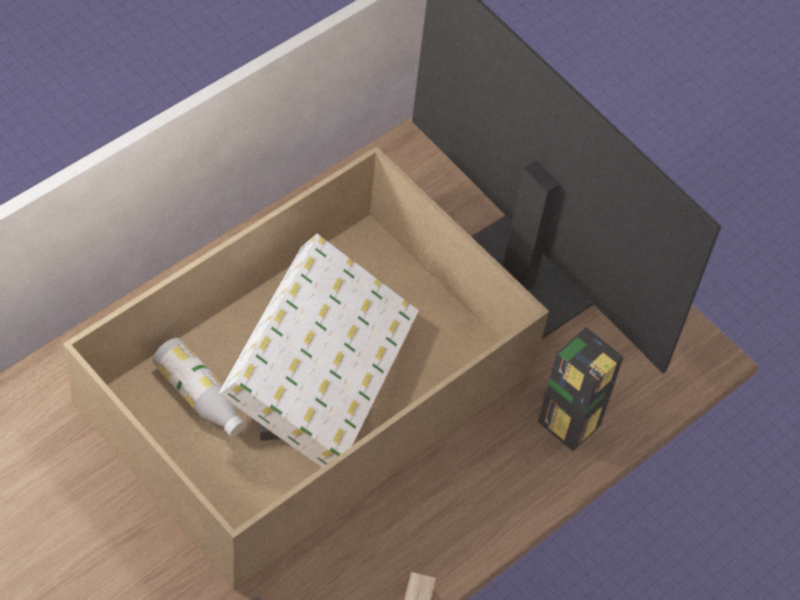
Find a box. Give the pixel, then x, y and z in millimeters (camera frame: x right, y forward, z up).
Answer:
(579, 388), at (264, 2608, -130)

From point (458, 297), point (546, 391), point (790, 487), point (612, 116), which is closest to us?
point (546, 391)

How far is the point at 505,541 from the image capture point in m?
2.645

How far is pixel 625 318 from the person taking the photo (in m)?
2.720

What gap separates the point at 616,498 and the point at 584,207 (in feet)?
3.740

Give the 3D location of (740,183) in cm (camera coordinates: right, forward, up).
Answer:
(79.0, 412.4, 27.0)

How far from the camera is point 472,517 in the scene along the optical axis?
104.84 inches

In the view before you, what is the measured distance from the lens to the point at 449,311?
286.3 centimetres

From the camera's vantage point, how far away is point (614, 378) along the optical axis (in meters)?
2.640

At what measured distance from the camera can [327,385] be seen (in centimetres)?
264.9

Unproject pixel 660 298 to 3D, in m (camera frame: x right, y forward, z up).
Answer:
(0.383, 2.610, 0.002)

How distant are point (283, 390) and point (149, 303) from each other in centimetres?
24.6

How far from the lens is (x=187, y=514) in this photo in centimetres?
254.7

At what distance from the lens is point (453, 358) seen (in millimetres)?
2814

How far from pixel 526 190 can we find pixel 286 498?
61.5 cm

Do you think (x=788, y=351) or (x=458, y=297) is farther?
(x=788, y=351)

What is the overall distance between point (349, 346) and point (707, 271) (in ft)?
4.908

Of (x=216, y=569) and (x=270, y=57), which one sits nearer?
(x=216, y=569)
